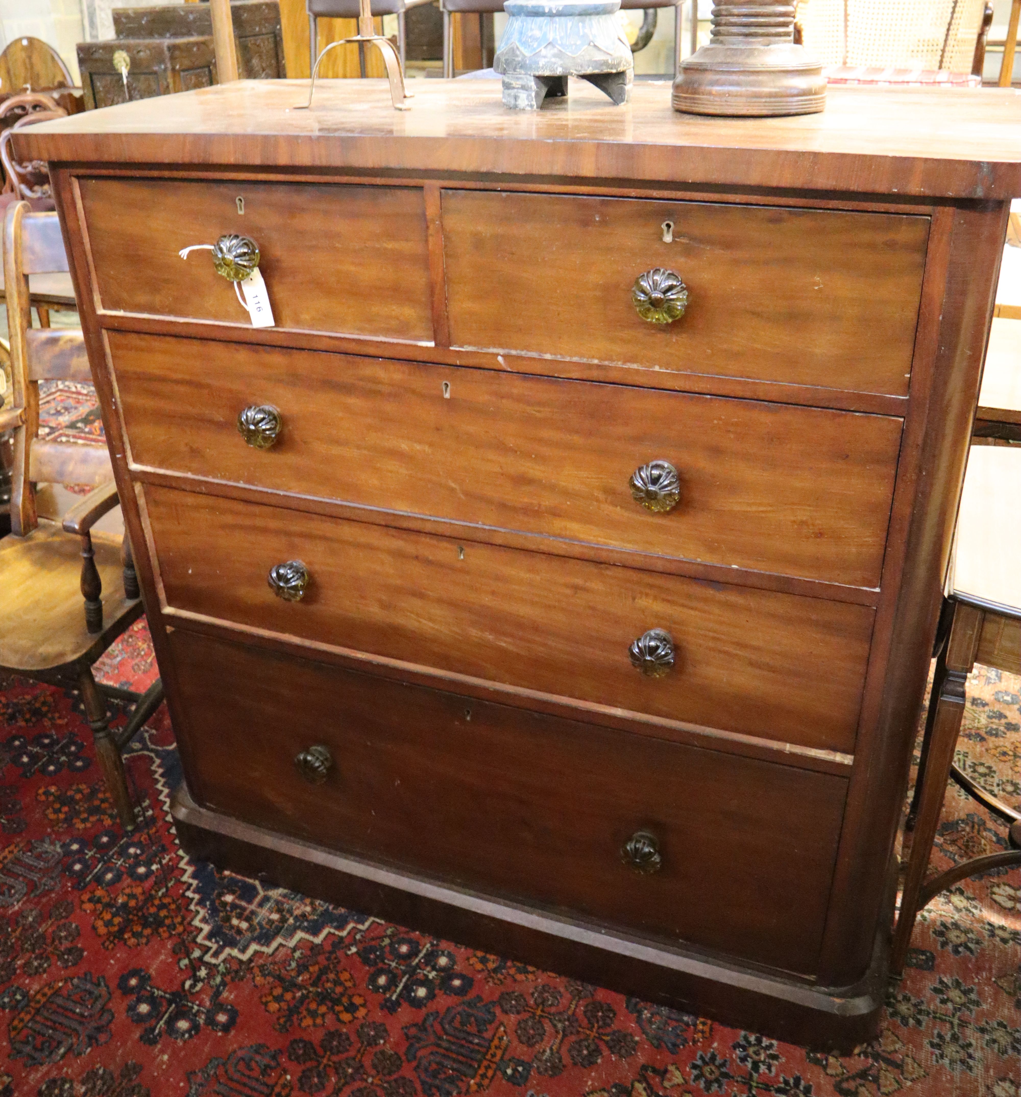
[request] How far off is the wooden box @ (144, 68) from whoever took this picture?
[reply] About 471.7 centimeters.
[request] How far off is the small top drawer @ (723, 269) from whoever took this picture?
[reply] About 160.7 centimeters.
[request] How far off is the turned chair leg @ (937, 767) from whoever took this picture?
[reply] About 185.8 centimeters.
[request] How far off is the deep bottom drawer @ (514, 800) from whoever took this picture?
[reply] About 202.6 centimeters.
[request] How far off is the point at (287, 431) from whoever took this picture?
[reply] About 189.5 centimeters.
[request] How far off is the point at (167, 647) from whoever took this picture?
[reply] About 214.8 centimeters.
